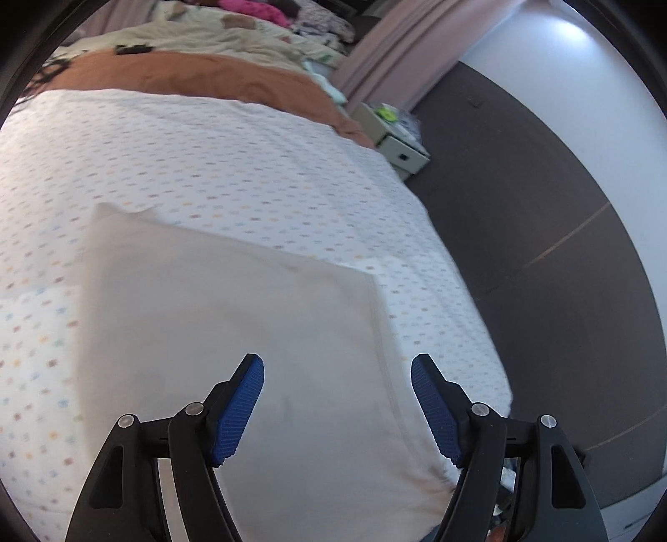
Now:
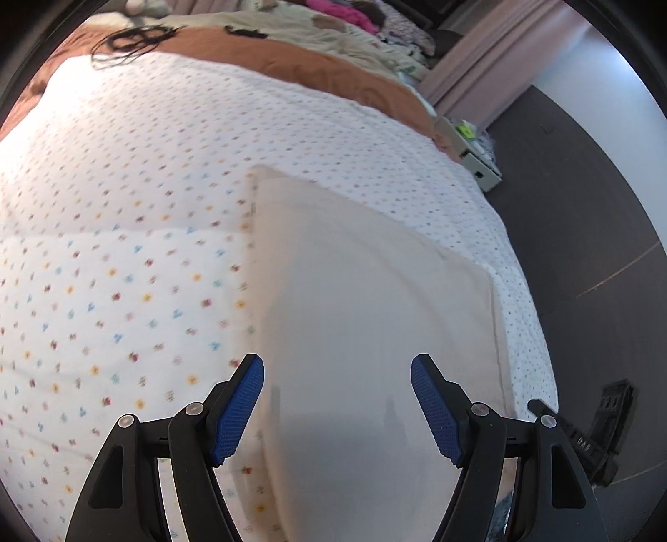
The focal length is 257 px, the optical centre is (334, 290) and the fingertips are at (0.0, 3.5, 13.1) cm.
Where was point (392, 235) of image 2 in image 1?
[220, 254]
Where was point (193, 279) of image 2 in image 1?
[39, 341]
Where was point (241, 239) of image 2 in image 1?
[78, 292]
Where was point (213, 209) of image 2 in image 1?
[59, 263]
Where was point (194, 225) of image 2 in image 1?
[43, 285]
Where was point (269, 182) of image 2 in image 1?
[99, 222]
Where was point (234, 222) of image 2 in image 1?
[74, 273]
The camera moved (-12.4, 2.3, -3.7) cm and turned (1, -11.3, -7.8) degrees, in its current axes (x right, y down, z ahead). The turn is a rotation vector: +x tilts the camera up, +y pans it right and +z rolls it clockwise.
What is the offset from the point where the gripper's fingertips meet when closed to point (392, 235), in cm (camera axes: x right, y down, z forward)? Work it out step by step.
Same point in image 1: (220, 254)
Lens distortion: too large to triangulate
Depth by eye ≈ 26.0 cm
Right of the camera ≈ 6.1 cm
Down from the camera ≈ -5.7 cm
Offset = (right, down, depth) - fingertips = (6.1, -5.7, 26.0) - (0.0, 3.5, 13.1) = (6.1, -9.2, 12.9) cm
Between the fingers? no
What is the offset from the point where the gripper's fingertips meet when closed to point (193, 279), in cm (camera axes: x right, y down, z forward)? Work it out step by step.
Same point in image 1: (39, 341)
Lens distortion: too large to triangulate
Depth by eye ≈ 20.1 cm
Right of the camera ≈ -12.4 cm
Down from the camera ≈ -0.9 cm
Offset = (right, down, depth) - fingertips = (-12.4, -0.9, 20.1) - (0.0, 3.5, 13.1) = (-12.4, -4.4, 7.0) cm
Between the fingers? no
